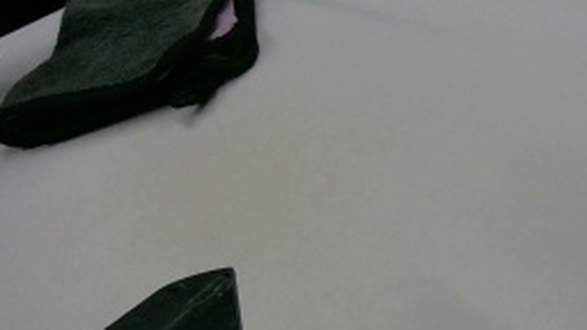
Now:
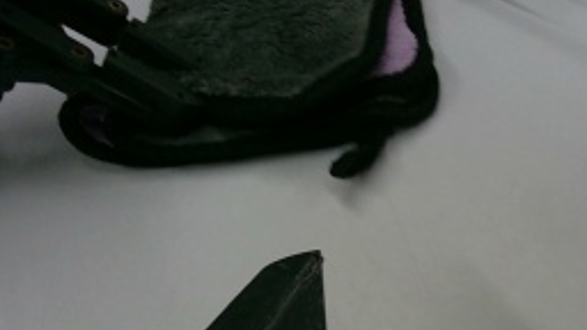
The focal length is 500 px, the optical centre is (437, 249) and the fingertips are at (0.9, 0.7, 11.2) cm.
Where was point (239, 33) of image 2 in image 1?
[118, 41]
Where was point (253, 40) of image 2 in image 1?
[127, 44]
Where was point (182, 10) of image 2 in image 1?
[79, 37]
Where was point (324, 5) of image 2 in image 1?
[177, 13]
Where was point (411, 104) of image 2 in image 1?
[233, 59]
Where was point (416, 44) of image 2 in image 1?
[236, 21]
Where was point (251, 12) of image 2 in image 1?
[127, 28]
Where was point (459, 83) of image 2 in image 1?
[276, 44]
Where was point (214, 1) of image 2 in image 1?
[101, 27]
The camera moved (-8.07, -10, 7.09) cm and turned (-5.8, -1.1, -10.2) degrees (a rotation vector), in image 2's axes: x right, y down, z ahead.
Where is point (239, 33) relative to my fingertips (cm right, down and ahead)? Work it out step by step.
In image 1: (118, 41)
Lens distortion: small
Without the rotation = (118, 41) rotated by (5.8, 1.1, 10.2) degrees = (162, -74)
Shift in y = -74 - 33 = -107 px
Pixels from centre = -74 - 249 = -323 px
Depth = (focal length × move down - pixels from centre × move ahead) / shift = (500 × (-10) - (-323) × 7.09) / (-107) = (-5000 - (-2290.07)) / (-107) = -2709.93 / (-107) = 25.3 cm
Right of the camera = (x - centre x) × depth / focal length = (239 - 437) × 25.3 / 500 = -10.0 cm
Down from the camera = (y - centre y) × depth / focal length = (33 - 249) × 25.3 / 500 = -10.9 cm
Offset = (right, down, depth) - fingertips = (-10.0, -10.9, 25.3) - (0.9, 0.7, 11.2) = (-10.9, -11.6, 14.1) cm
Is that point where the fingertips would close? no
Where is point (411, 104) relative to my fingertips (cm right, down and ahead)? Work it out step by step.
In image 1: (233, 59)
Lens distortion: small
Without the rotation = (233, 59) rotated by (5.8, 1.1, 10.2) degrees = (277, -34)
Shift in y = -34 - 104 = -138 px
Pixels from centre = -34 - 249 = -283 px
Depth = (focal length × move down - pixels from centre × move ahead) / shift = (500 × (-10) - (-283) × 7.09) / (-138) = (-5000 - (-2006.47)) / (-138) = -2993.53 / (-138) = 21.7 cm
Right of the camera = (x - centre x) × depth / focal length = (411 - 437) × 21.7 / 500 = -1.1 cm
Down from the camera = (y - centre y) × depth / focal length = (104 - 249) × 21.7 / 500 = -6.3 cm
Offset = (right, down, depth) - fingertips = (-1.1, -6.3, 21.7) - (0.9, 0.7, 11.2) = (-2.0, -7.0, 10.5) cm
Is that point where the fingertips would close? no
